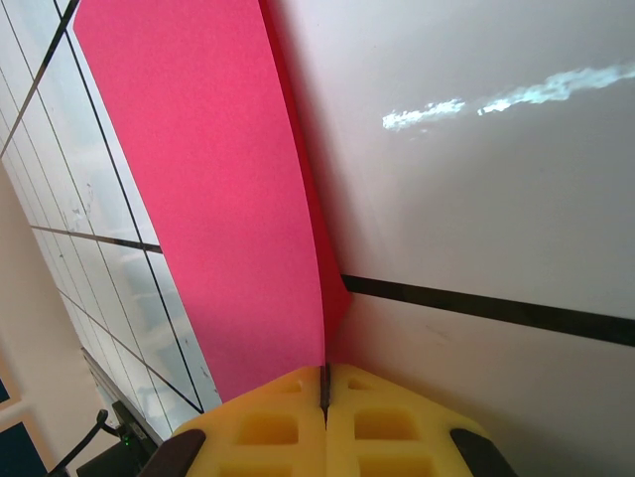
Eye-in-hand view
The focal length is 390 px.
The camera is separated from the spot at pixel (405, 437) by 70 millimetres.
The camera is separated from the spot at pixel (300, 312) by 100 millimetres.
The camera is separated from the spot at pixel (408, 259) by 72 millimetres.
The camera is separated from the spot at pixel (401, 337) by 81 millimetres.
